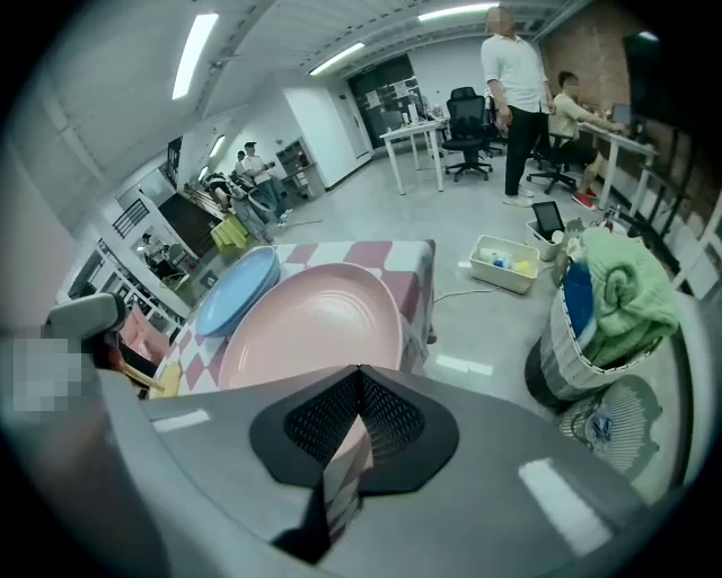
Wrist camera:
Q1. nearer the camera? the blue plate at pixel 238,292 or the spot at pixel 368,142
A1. the blue plate at pixel 238,292

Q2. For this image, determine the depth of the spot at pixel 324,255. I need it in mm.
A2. about 341 millimetres

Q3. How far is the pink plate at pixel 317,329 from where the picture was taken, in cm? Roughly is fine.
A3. about 23 centimetres

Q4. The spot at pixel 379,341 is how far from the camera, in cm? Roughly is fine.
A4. about 17 centimetres

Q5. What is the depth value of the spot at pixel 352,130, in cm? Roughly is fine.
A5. about 372 centimetres

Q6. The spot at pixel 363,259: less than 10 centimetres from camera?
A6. no

